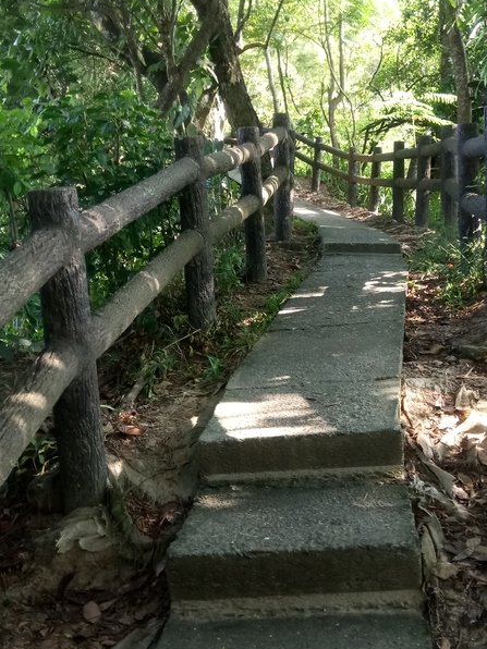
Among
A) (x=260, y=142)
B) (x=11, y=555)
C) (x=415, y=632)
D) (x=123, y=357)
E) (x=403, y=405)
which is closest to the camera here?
(x=415, y=632)

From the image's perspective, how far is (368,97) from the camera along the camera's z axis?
18.3 metres

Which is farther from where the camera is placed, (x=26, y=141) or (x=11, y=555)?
(x=26, y=141)

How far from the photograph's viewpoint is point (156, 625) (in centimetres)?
275

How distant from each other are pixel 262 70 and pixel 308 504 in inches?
877

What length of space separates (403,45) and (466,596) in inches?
562

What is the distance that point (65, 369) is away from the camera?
291cm

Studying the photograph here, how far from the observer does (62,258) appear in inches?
114

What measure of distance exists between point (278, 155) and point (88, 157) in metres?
3.80

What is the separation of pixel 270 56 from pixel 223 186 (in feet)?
57.6

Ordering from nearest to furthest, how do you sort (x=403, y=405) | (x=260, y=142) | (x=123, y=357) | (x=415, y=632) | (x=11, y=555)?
(x=415, y=632)
(x=11, y=555)
(x=403, y=405)
(x=123, y=357)
(x=260, y=142)

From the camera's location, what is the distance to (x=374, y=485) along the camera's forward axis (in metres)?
3.03

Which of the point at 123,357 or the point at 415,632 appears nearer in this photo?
the point at 415,632

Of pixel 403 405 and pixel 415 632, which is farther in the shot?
pixel 403 405

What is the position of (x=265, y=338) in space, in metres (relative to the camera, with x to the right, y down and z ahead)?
(0.12, 0.07, 4.55)

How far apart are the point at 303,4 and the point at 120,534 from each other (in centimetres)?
1672

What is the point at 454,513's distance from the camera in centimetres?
309

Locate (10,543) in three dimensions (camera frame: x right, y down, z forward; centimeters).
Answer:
(-83, 79, 314)

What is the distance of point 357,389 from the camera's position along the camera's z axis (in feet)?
11.6

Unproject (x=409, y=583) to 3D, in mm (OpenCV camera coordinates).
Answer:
(513, 801, 2628)

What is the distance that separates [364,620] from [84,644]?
0.89 m

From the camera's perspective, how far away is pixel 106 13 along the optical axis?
6943 mm

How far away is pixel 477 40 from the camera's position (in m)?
5.86
